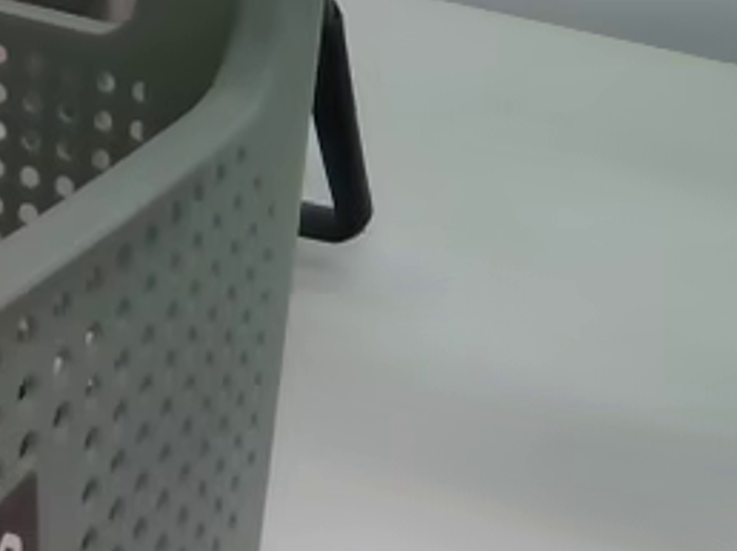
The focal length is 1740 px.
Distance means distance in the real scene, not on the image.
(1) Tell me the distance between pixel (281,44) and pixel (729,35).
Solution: 61.2 cm
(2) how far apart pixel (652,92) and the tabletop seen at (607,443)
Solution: 32.2 cm
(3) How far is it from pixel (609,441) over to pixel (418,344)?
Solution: 7.6 cm
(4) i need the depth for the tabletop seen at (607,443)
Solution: 51.9 cm
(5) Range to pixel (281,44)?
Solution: 32.6 cm
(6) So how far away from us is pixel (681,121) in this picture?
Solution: 77.2 cm
